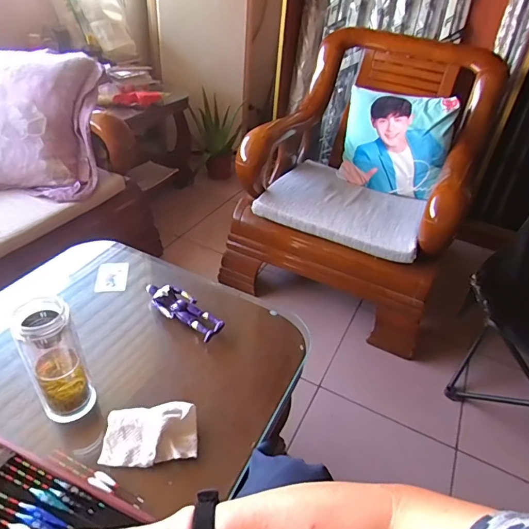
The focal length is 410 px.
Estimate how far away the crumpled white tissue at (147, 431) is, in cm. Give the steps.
Edge pixels: (102, 444), (197, 430)
Actual span ≈ 13.5 cm
Span in pixels = √((197 - 102)² + (444 - 430)²) = 96 px
Distance = focal length × actual span / span in pixels = 410 × 13.5 / 96 = 57.7 cm
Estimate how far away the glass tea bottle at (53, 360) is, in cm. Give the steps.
Edge pixels: (33, 298), (73, 422)
Actual span ≈ 17.9 cm
Span in pixels = √((73 - 33)² + (422 - 298)²) = 130 px
Distance = focal length × actual span / span in pixels = 410 × 17.9 / 130 = 56.5 cm
